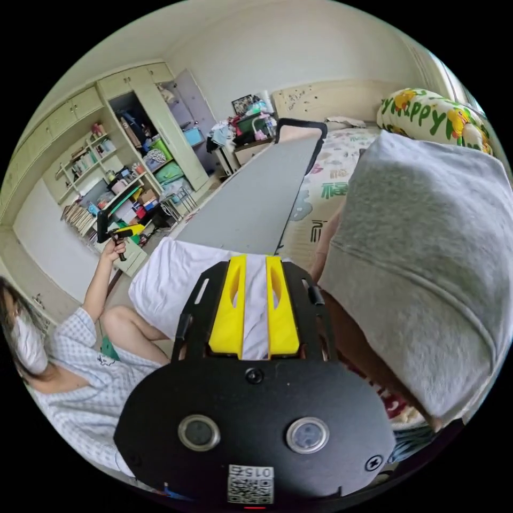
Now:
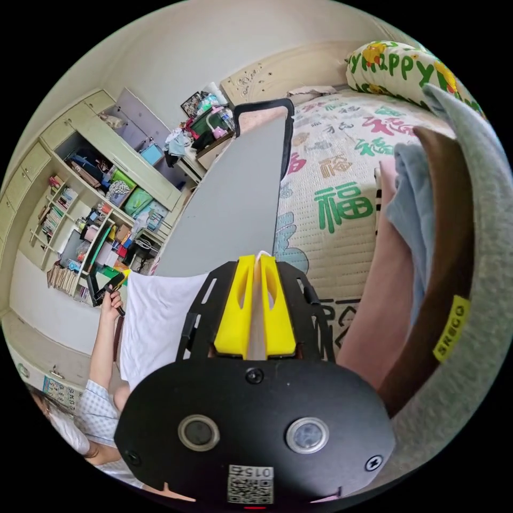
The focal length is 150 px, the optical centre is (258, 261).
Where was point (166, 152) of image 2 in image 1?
[210, 138]
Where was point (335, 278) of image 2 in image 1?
[325, 212]
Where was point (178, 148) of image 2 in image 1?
[221, 138]
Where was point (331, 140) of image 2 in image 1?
[342, 161]
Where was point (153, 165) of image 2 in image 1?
[192, 146]
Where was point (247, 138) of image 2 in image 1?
[283, 147]
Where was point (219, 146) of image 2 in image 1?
[257, 147]
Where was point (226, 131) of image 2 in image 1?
[266, 136]
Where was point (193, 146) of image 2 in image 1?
[234, 140]
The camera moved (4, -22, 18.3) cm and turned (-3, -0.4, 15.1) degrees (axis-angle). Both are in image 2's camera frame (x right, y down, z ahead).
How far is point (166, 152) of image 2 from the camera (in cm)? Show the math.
Same point in image 1: (210, 138)
Lens distortion: too large to triangulate
Estimated depth ≈ 145.2 cm
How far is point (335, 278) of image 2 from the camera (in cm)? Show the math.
Same point in image 1: (325, 212)
Lens distortion: too large to triangulate
Estimated depth ≈ 18.5 cm
